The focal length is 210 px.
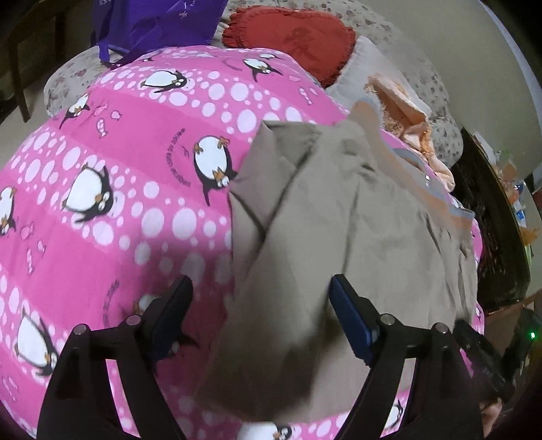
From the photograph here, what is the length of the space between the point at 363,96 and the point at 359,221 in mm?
563

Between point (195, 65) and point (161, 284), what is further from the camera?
point (195, 65)

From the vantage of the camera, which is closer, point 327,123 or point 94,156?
point 94,156

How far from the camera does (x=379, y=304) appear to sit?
0.404ft

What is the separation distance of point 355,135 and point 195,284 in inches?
6.52

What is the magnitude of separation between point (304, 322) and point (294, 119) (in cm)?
17.3

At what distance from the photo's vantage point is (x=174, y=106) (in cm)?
15.9

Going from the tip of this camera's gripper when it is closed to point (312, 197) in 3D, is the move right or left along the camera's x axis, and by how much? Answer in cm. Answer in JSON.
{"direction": "right", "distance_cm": 3.2}

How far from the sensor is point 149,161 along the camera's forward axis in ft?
0.484

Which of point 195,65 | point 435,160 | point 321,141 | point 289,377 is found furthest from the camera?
point 435,160

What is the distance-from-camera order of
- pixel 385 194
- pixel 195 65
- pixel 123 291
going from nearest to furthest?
pixel 123 291 → pixel 385 194 → pixel 195 65

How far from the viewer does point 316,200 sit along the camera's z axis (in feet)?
0.408

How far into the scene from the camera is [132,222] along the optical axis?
129mm

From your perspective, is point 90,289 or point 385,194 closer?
point 90,289

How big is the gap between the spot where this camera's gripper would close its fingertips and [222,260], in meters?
0.034

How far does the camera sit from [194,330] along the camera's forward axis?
12.5 cm

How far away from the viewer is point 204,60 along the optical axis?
0.632 feet

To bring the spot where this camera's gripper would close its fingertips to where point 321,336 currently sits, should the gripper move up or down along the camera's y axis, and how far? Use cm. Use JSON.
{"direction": "down", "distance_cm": 2.7}

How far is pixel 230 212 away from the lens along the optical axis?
0.537ft

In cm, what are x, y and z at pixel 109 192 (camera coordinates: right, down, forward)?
(-11.4, -2.2, 12.7)

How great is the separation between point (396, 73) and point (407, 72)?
126 millimetres

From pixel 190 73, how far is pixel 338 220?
0.207 meters

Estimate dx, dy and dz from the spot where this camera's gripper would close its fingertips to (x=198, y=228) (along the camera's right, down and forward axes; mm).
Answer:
(-45, -29, 19)

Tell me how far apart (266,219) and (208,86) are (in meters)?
0.148

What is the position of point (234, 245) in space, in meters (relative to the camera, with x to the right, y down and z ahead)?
(-0.019, 0.017, 0.147)

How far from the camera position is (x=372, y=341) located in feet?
0.205

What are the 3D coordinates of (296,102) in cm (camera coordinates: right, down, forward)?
(3.8, -12.4, 19.0)
